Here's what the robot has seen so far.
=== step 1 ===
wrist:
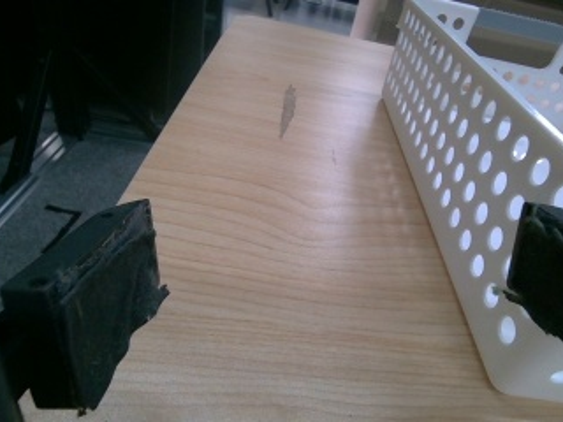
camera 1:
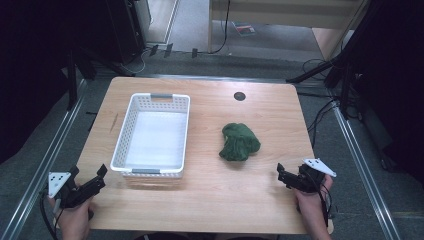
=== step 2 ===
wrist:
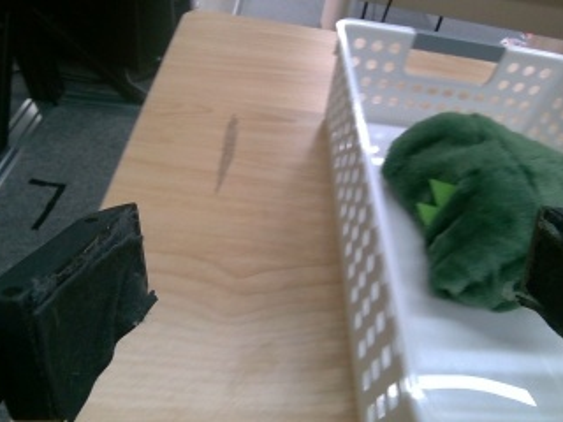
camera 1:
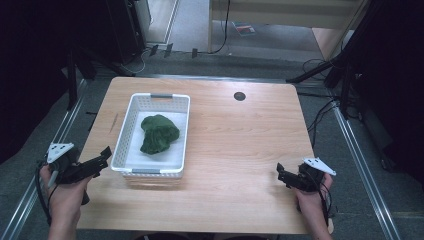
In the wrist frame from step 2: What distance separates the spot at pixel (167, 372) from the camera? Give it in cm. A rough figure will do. The camera is 19cm from the spot at pixel (167, 372).
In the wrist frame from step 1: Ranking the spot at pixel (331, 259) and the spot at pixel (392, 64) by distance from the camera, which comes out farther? The spot at pixel (392, 64) lies farther out.
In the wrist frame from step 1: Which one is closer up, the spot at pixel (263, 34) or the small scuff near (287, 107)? That would be the small scuff near (287, 107).
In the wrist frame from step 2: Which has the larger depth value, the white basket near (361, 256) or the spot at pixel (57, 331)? That's the white basket near (361, 256).
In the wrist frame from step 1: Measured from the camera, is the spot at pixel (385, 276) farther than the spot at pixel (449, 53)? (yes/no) no
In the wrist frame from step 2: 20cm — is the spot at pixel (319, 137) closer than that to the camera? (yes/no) no
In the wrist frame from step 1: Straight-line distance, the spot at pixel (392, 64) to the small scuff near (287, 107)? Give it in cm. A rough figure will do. They're about 10cm apart.
